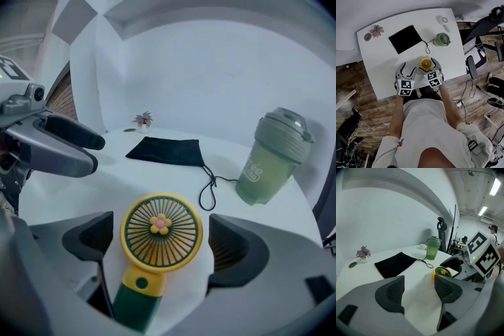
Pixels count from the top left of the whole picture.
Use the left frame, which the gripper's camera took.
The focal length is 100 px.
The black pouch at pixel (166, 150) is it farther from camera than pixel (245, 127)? nope
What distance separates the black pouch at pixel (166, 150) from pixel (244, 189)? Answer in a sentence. The real-world distance between the black pouch at pixel (166, 150) and pixel (244, 189) is approximately 20.5 cm.
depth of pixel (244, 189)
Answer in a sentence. The z-distance from the camera to pixel (244, 189) is 14.6 cm.
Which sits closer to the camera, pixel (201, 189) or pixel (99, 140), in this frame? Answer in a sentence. Looking at pixel (201, 189) and pixel (99, 140), what sits nearer the lens is pixel (99, 140).
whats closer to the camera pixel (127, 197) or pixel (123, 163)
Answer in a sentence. Between pixel (127, 197) and pixel (123, 163), the one that comes first in depth is pixel (127, 197).
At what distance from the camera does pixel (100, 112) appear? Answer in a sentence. The image puts pixel (100, 112) at a depth of 42.9 cm.
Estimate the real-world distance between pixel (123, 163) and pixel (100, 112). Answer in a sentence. The straight-line distance between pixel (123, 163) and pixel (100, 112) is 43.4 cm.
